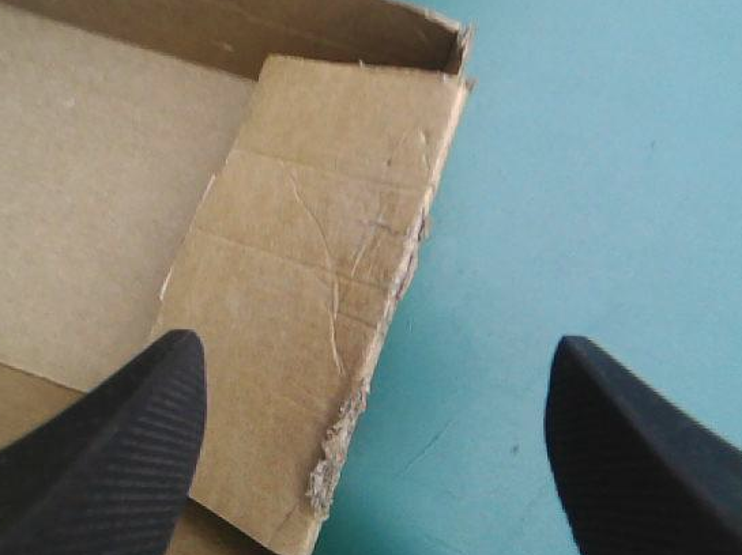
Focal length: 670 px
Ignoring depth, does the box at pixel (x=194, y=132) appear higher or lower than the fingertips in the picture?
higher

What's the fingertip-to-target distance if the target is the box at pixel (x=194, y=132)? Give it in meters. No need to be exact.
~0.25 m

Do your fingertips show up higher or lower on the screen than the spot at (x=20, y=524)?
higher

